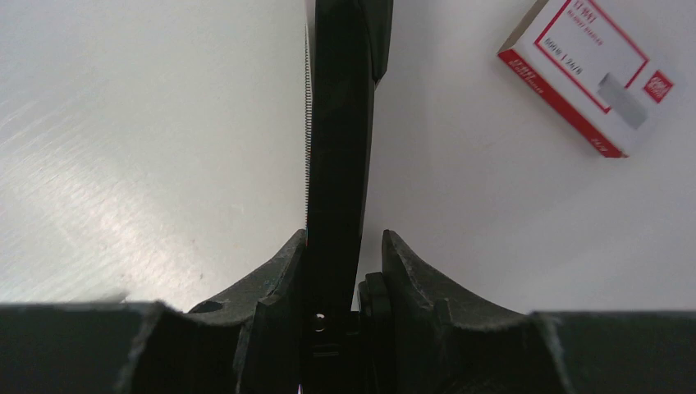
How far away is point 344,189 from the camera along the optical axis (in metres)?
0.110

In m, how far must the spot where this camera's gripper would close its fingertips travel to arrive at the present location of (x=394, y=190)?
0.029

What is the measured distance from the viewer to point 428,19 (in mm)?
139

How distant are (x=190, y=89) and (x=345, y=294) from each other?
3.86 inches

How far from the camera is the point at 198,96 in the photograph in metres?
0.138

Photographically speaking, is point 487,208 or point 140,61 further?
point 487,208

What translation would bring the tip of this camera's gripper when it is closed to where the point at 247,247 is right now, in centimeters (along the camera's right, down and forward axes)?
(-4.2, 0.4, 0.1)

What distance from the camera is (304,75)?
0.457 feet

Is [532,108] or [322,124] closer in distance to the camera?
[322,124]

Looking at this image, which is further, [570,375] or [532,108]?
[532,108]

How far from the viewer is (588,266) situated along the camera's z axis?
16.5 cm

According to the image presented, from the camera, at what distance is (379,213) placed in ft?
0.499

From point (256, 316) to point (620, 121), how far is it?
0.156m

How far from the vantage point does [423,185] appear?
0.151 m

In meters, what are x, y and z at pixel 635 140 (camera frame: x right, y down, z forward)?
(0.116, -0.023, 0.142)

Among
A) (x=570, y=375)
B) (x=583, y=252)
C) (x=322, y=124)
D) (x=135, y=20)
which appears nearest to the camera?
(x=570, y=375)

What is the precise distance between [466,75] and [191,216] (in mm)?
128

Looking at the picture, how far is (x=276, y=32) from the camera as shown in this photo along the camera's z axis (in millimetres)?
136

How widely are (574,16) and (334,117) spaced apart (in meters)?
0.103

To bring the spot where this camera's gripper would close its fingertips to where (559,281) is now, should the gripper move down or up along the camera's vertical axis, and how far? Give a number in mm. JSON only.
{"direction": "down", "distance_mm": 22}

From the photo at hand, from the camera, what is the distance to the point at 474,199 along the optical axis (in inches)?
6.07

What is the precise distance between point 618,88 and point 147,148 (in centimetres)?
18.8

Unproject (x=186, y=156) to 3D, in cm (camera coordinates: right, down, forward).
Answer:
(-6.6, -1.6, 14.1)

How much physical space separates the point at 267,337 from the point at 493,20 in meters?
0.143

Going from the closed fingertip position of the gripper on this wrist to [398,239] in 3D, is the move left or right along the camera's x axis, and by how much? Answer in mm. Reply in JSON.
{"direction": "right", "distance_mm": 19}

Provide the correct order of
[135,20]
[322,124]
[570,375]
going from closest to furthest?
[570,375] < [322,124] < [135,20]

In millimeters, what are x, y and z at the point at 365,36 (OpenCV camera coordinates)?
(4, -46, 102)
